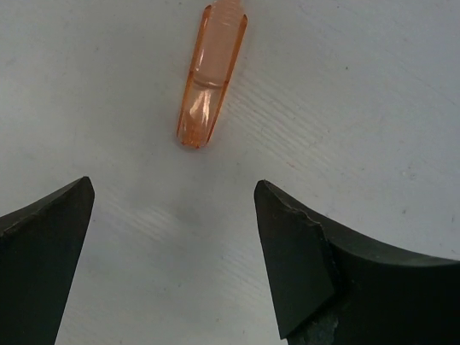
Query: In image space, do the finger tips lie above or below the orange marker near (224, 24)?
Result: In the shot, the finger tips are below the orange marker near (224, 24).
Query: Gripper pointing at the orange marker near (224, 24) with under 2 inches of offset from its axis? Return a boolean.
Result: true
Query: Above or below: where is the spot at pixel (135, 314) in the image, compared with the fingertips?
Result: The spot at pixel (135, 314) appears below the fingertips in the image.
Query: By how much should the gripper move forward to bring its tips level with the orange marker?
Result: Something like 4 inches.
